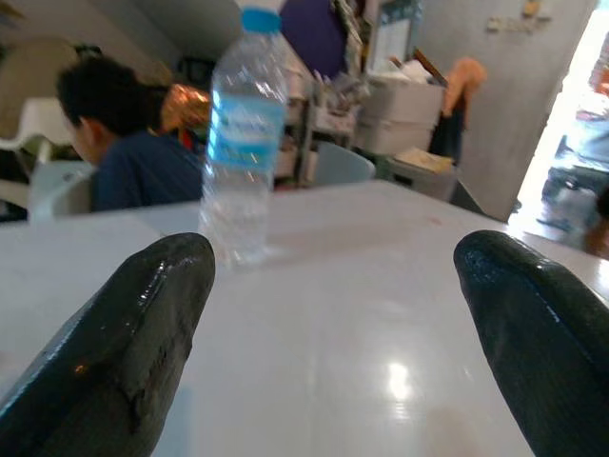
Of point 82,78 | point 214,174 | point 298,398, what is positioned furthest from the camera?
point 82,78

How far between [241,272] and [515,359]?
11.59 inches

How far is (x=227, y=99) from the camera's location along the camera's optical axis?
0.31m

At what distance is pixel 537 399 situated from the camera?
2.75 inches

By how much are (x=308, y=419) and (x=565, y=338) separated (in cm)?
18.3

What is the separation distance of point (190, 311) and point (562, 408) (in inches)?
2.82

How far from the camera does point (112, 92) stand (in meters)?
0.85

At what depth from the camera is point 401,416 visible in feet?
0.75

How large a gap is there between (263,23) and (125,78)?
2.301 ft

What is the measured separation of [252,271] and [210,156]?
10.9 centimetres

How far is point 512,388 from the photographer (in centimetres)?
7.8

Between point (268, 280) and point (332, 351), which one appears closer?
point (332, 351)

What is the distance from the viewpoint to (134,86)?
89.2 cm

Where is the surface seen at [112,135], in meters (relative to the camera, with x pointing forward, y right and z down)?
(0.871, -0.430, -0.194)

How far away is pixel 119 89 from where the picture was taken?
0.86 metres

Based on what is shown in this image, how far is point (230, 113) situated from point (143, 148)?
601 millimetres

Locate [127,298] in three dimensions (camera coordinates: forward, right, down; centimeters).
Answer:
(6.5, -2.9, 1.3)

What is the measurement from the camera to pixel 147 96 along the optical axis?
3.067ft

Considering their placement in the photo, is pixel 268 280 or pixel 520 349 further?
pixel 268 280

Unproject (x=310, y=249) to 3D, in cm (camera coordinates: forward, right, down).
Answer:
(42.4, 0.7, 3.0)

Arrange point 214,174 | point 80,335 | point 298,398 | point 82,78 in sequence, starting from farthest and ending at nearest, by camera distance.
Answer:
point 82,78, point 214,174, point 298,398, point 80,335

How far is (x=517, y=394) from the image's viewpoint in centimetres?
7.6

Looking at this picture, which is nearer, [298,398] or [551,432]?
[551,432]
